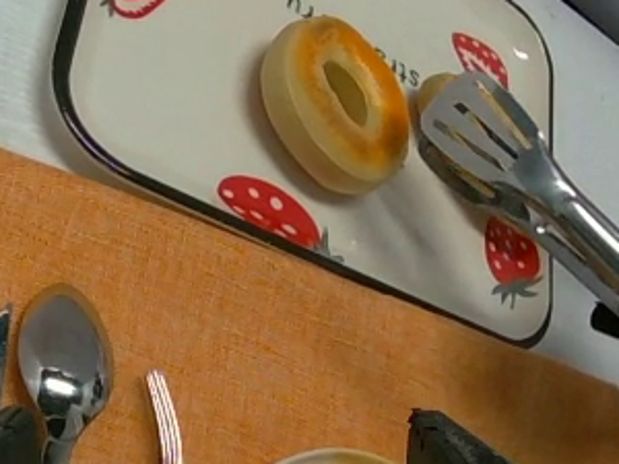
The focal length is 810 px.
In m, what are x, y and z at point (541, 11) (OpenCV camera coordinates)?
(0.183, -0.173, 0.686)

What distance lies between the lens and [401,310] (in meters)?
0.45

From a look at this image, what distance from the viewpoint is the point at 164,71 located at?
41.3 centimetres

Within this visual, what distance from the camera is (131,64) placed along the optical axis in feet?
1.32

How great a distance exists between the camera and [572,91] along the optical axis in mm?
679

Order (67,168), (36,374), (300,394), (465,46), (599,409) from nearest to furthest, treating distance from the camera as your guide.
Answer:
(36,374), (67,168), (300,394), (599,409), (465,46)

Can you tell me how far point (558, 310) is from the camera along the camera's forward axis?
22.76 inches

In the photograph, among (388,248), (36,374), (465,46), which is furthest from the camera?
(465,46)

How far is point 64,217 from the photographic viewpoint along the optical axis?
344mm

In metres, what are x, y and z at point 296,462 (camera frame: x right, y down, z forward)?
(-0.006, 0.110, 0.376)

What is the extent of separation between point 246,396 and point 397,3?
0.986 ft

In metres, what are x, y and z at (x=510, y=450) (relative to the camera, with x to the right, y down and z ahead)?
(0.120, 0.130, 0.479)

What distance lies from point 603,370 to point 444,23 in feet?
0.89

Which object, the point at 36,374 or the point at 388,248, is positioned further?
the point at 388,248

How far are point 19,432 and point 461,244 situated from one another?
0.42m

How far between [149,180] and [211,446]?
0.12 meters

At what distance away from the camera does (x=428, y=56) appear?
560mm

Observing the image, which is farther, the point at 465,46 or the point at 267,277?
the point at 465,46

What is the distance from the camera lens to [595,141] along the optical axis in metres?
0.68

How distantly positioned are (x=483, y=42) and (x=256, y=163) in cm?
25.1

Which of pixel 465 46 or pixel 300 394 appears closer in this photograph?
pixel 300 394

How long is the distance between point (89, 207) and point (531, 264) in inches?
12.79

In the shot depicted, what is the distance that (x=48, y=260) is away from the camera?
1.103 feet
